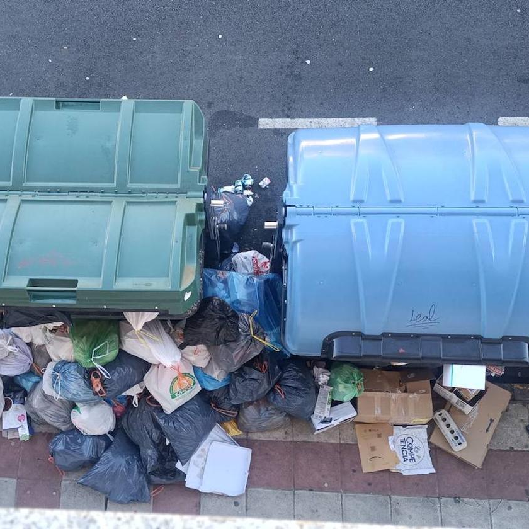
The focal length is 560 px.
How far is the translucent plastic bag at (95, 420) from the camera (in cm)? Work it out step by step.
Edge pixels: (70, 418), (116, 418)
Real size ≈ 34.9 cm
Apparent size = 116 - 70 = 46 px
Depth = focal length · real size / apparent size = 560 · 34.9 / 46 = 424.9 cm
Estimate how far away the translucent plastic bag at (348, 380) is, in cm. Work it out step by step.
Edge pixels: (345, 363), (345, 402)
Real size ≈ 30.1 cm
Apparent size = 402 - 363 = 39 px
Depth = focal length · real size / apparent size = 560 · 30.1 / 39 = 432.2 cm
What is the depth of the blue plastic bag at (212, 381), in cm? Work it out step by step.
Edge pixels: (193, 370), (230, 380)
Real size ≈ 28.5 cm
Apparent size = √((230 - 193)² + (380 - 370)²) = 38 px
Depth = focal length · real size / apparent size = 560 · 28.5 / 38 = 420.0 cm
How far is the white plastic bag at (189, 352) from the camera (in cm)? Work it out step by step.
Edge pixels: (172, 325), (207, 365)
Real size ≈ 38.6 cm
Apparent size = √((207 - 172)² + (365 - 325)²) = 53 px
Depth = focal length · real size / apparent size = 560 · 38.6 / 53 = 407.8 cm
